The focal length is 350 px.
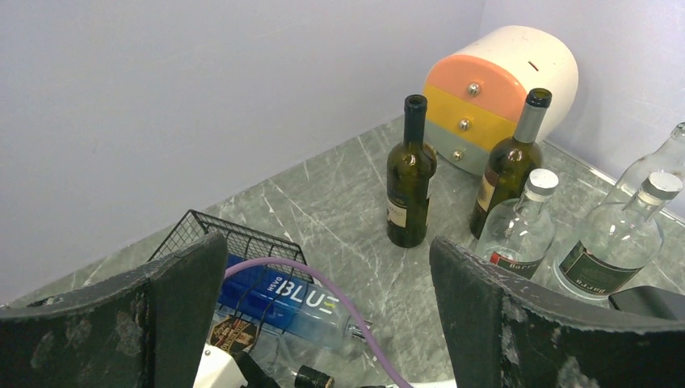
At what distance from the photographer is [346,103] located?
79.0 cm

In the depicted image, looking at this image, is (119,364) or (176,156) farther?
(176,156)

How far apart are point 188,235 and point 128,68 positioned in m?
0.330

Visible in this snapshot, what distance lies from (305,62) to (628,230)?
0.586 m

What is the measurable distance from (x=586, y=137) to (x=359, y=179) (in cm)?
50.8

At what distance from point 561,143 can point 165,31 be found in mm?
852

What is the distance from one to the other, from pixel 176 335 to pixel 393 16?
75.7 centimetres

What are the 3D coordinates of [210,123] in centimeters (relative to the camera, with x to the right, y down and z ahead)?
(-24.4, -13.6, 64.7)

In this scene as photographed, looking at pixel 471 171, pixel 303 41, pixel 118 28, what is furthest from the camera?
pixel 471 171

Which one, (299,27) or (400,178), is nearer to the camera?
(400,178)

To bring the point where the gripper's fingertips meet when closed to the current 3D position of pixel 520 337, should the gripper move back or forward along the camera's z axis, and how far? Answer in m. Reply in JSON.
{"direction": "back", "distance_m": 0.074}

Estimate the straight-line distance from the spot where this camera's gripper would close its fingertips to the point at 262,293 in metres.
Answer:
0.409

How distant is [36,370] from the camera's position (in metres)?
0.057

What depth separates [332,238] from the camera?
0.673 meters

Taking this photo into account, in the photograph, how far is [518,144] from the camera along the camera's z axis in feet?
1.593

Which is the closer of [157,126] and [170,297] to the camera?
[170,297]

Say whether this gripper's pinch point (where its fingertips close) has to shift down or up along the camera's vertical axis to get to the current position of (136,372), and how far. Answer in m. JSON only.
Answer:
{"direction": "down", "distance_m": 0.024}

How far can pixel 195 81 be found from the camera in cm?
59.0

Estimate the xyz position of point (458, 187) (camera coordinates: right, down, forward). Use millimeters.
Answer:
(244, -17, 726)

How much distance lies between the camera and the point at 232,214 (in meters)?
0.735

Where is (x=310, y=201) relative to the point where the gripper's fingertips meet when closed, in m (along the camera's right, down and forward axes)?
(-0.059, -0.006, 0.589)

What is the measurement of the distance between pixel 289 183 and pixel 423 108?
409mm

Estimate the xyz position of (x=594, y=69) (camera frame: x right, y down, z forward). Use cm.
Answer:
(50.2, -25.3, 68.5)

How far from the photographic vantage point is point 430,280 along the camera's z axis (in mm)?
598

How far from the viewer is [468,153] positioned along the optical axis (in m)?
0.692

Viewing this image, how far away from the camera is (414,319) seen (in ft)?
1.823

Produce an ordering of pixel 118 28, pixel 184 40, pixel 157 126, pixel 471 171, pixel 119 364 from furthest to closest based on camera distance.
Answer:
pixel 471 171
pixel 157 126
pixel 184 40
pixel 118 28
pixel 119 364
